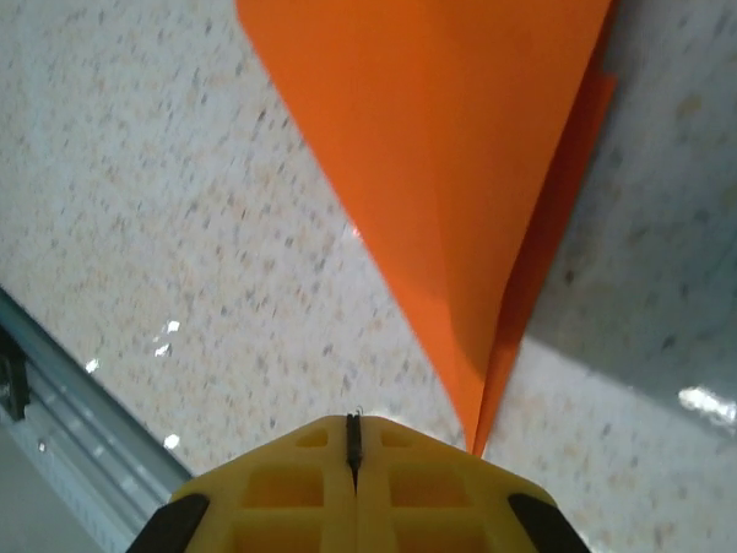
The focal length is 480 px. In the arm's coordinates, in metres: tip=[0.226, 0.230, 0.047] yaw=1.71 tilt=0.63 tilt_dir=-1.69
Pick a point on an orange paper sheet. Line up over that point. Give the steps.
Orange paper sheet: at (428, 80)
Where the gripper would land: (444, 359)
Gap right in the image ≈ -0.005 m
Gap up in the image ≈ 0.067 m
Image right, in the arm's axes = (cos(yaw), sin(yaw)) = (cos(1.71), sin(1.71)) = (-0.139, 0.990)
Image up, in the arm's axes = (-sin(yaw), cos(yaw)) = (-0.990, -0.139)
Move = gap right × image right + gap up × image up = -0.005 × (-0.139, 0.990) + 0.067 × (-0.990, -0.139) = (-0.066, -0.014) m
New position = tip + move = (0.226, 0.230) + (-0.066, -0.014) = (0.160, 0.216) m
Distance to move = √((-0.066)² + (-0.014)²) = 0.067 m
Lined up before the move (within 0.02 m)? 0.067 ≥ 0.02, so no
